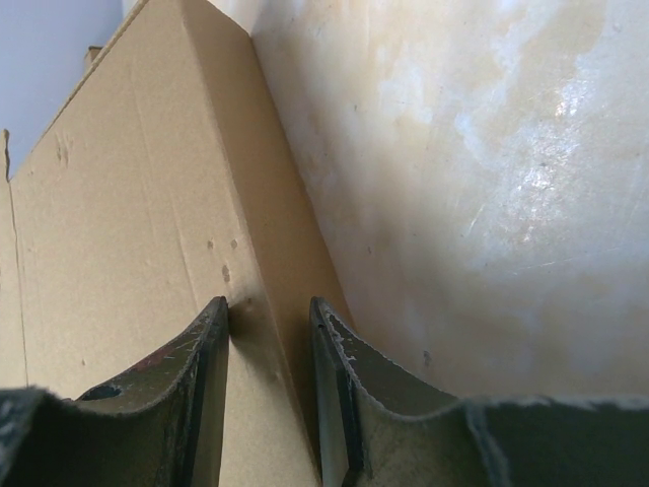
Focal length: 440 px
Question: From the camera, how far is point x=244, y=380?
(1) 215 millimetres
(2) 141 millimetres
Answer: (2) 141 millimetres

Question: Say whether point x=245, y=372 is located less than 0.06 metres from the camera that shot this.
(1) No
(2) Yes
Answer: (1) No

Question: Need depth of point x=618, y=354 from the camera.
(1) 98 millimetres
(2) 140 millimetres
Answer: (1) 98 millimetres

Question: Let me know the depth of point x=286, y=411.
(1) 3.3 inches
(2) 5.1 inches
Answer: (2) 5.1 inches

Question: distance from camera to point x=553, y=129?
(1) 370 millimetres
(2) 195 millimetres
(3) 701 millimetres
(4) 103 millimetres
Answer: (4) 103 millimetres

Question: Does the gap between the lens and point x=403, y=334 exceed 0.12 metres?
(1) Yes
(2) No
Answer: (1) Yes

